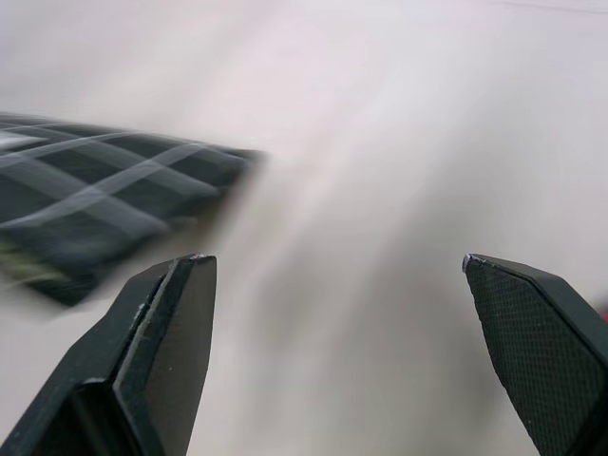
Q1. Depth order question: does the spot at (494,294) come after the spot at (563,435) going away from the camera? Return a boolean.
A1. True

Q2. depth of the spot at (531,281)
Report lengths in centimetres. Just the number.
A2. 7.3

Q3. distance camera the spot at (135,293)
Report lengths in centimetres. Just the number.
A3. 6.8

